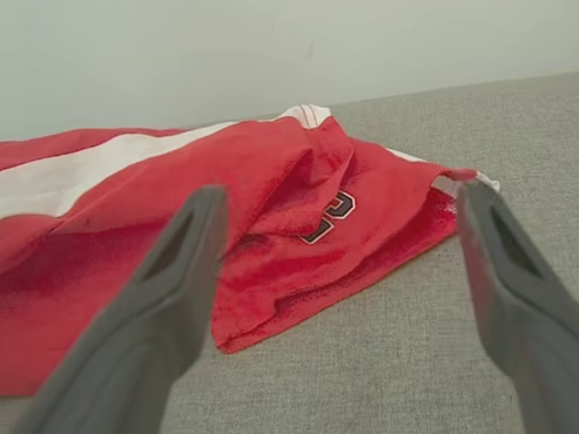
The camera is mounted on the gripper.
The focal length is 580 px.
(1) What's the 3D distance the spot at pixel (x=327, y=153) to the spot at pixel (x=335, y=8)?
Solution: 33.3 cm
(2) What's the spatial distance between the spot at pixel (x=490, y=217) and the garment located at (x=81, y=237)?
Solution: 21.2 cm
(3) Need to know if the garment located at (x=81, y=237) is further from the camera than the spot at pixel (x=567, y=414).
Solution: yes
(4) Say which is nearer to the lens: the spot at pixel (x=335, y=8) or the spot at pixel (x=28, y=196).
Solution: the spot at pixel (x=28, y=196)
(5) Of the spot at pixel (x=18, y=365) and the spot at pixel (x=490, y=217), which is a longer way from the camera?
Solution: the spot at pixel (x=18, y=365)
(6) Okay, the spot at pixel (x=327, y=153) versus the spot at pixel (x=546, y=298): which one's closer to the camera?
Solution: the spot at pixel (x=546, y=298)
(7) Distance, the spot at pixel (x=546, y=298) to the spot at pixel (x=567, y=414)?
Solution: 2.0 cm
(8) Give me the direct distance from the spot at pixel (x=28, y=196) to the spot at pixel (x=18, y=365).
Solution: 7.3 cm
